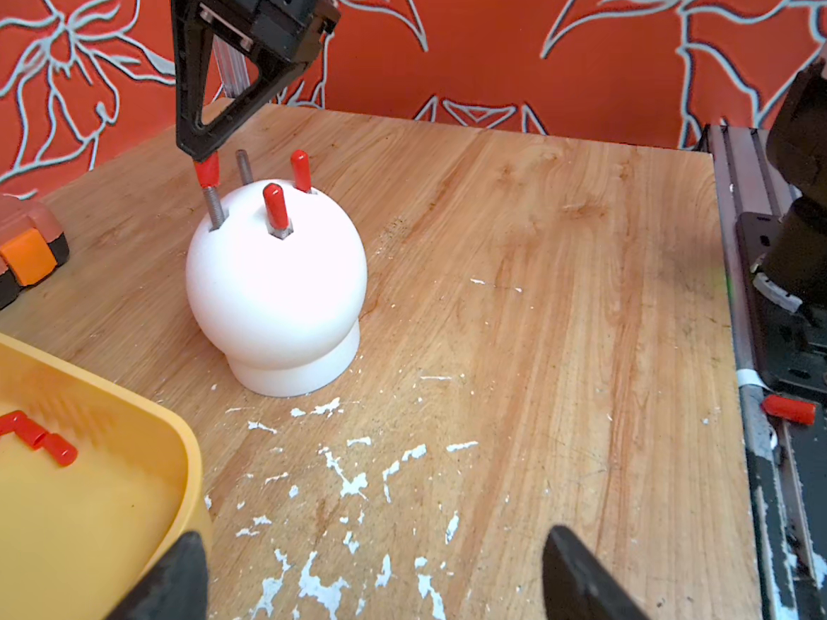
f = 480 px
Q1. Relative to where the hand is now, is the white dome located at <276, 291> left or right?
A1. left

Q2. how much further does the gripper need to advance to be level with the white dome located at <276, 291>
(Unit: cm)
A2. 17.2

